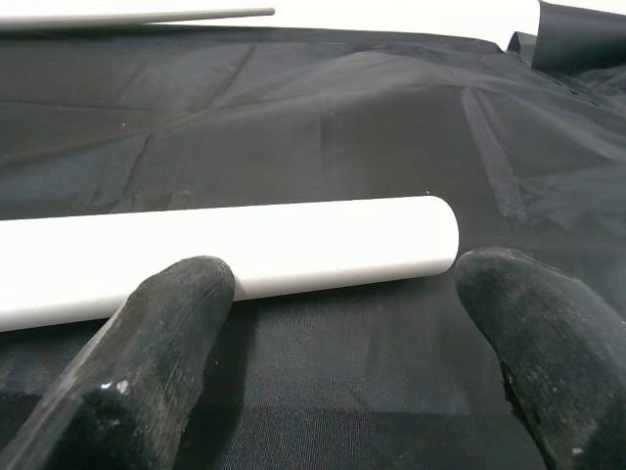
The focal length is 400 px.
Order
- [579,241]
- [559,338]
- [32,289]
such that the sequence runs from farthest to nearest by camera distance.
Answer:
[579,241], [32,289], [559,338]

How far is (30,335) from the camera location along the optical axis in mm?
106

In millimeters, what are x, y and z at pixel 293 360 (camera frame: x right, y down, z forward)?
(-6, 38, 115)

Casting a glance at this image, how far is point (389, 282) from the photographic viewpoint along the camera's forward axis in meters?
0.14

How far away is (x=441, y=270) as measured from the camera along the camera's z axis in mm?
126

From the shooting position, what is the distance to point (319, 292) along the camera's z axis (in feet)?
0.43

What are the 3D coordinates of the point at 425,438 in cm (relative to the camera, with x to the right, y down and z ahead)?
(2.9, 5.4, 10.2)

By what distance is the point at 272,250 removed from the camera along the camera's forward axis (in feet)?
0.37

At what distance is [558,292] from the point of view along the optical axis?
0.231ft

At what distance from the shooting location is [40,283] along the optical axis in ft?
0.33

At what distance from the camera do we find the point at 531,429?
7.2 centimetres

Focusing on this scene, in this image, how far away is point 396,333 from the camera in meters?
0.12

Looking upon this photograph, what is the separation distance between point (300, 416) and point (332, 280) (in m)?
0.04

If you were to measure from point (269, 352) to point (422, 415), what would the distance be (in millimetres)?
46

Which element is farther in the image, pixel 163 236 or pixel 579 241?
pixel 579 241

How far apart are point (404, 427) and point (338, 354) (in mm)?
26

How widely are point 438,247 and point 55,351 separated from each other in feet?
0.36

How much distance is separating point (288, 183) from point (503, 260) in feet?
0.32

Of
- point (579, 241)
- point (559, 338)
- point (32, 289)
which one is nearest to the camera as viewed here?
point (559, 338)

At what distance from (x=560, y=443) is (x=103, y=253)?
4.27 inches

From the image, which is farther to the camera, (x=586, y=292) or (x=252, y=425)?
(x=252, y=425)

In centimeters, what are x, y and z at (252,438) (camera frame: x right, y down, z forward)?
(-1.5, 5.2, 9.8)

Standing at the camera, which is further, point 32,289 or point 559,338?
point 32,289
